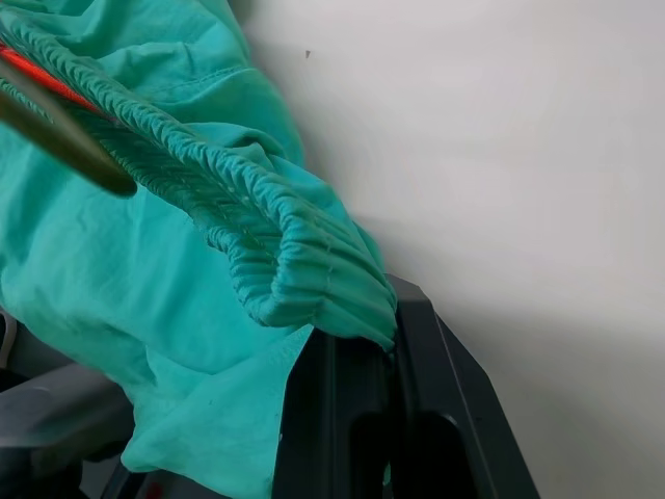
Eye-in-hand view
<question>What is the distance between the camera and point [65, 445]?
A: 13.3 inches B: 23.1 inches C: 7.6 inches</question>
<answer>A: 13.3 inches</answer>
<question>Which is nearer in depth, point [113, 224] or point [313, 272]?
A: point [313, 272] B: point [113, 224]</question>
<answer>A: point [313, 272]</answer>
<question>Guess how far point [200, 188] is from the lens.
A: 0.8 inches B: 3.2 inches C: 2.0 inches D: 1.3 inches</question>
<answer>B: 3.2 inches</answer>
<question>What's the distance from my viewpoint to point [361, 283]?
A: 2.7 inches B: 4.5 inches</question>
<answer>A: 2.7 inches</answer>
